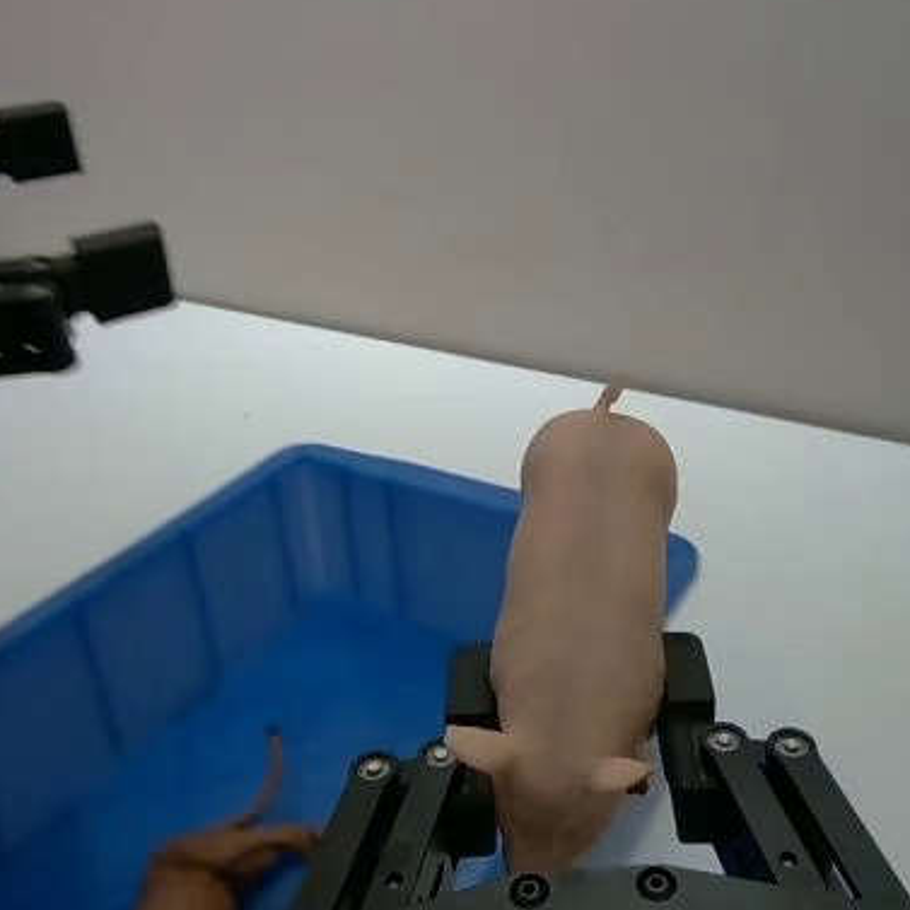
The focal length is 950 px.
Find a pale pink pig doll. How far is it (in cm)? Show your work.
Position in the image: (578, 669)
Opposite edges: (503, 611), (661, 655)
Size in pixels = sqrt((661 - 503)^2 + (655 - 611)^2) = 164 px
Actual size: about 2.7 cm
Depth = focal length * actual size / size in pixels = 950 * 2.7 / 164 = 15.6 cm
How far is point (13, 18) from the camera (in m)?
0.687
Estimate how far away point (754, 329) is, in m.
0.556
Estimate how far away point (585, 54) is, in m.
0.528
